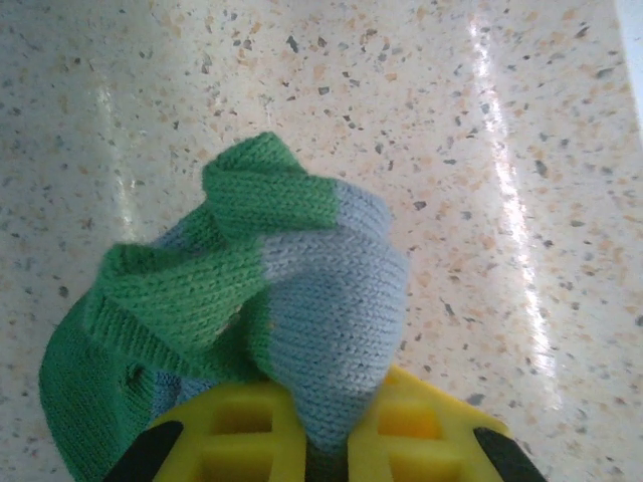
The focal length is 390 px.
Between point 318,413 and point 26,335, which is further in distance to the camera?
point 26,335

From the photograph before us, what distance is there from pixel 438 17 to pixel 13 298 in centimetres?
16.6

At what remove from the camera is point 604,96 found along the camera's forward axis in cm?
11.6

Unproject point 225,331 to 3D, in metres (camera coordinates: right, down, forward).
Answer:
(-0.016, 0.015, 0.064)

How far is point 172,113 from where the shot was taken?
0.126 meters

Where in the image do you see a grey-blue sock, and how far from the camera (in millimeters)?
(300, 291), 62 millimeters

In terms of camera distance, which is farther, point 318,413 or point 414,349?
point 414,349

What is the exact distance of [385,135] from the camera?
0.121m

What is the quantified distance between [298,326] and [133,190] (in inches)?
3.65

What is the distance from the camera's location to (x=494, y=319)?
11.9 cm

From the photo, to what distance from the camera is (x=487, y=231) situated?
0.119 m

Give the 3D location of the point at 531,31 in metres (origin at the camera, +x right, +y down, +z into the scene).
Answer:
(0.064, -0.063, 0.117)

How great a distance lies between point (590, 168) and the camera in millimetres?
116

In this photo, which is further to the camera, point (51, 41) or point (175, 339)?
point (51, 41)

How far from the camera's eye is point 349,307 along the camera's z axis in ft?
0.201

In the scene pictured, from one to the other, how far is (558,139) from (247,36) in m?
0.101

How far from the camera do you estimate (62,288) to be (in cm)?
13.0

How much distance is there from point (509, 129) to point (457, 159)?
0.018 m
